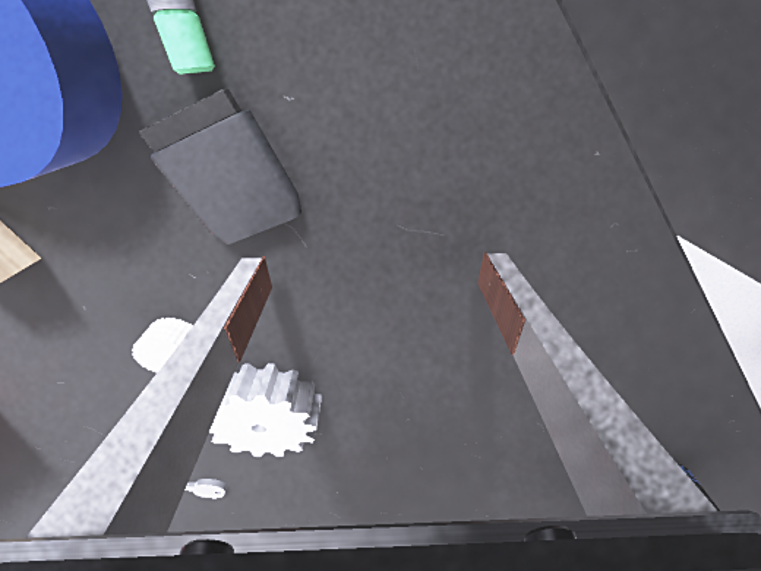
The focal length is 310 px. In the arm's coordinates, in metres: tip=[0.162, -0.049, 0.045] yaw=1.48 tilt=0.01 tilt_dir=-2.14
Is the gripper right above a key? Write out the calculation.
Key: at (207, 488)
Spot straight below the gripper: (375, 254)
Offset right in the picture ≈ -0.116 m
Offset up in the picture ≈ -0.183 m
Picture right, in the arm's axes = (cos(yaw), sin(yaw)) = (cos(1.48), sin(1.48)) = (0.091, 0.996)
Picture up, in the arm's axes = (-sin(yaw), cos(yaw)) = (-0.996, 0.091)
Move = offset right × picture right + offset up × picture up = -0.116 × (0.091, 0.996) + (-0.183) × (-0.996, 0.091) = (0.172, -0.132) m
Target = tip + move = (0.162, -0.049) + (0.172, -0.132) = (0.334, -0.181) m
Distance to move = √(0.172² + (-0.132)²) = 0.217 m
Lined up (within 0.02 m)? 0.217 ≥ 0.02, so no
